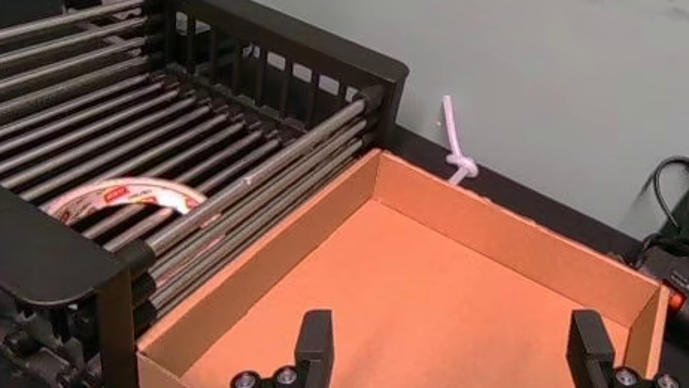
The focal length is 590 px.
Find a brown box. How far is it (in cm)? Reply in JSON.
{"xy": [449, 293], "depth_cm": 35.9}
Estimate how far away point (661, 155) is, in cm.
43.3
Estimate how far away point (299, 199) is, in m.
0.35
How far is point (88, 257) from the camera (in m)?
0.21
